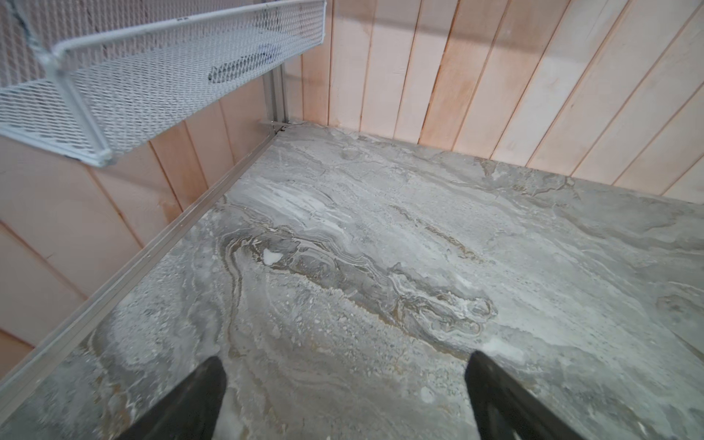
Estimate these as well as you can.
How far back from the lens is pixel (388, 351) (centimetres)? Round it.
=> About 20 cm.
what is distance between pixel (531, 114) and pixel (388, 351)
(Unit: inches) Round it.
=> About 17 in.
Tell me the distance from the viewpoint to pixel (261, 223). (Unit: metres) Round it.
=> About 0.29 m.
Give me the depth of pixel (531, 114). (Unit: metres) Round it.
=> About 0.41 m.
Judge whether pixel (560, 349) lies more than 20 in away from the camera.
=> No.
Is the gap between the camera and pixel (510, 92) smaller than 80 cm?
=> Yes.
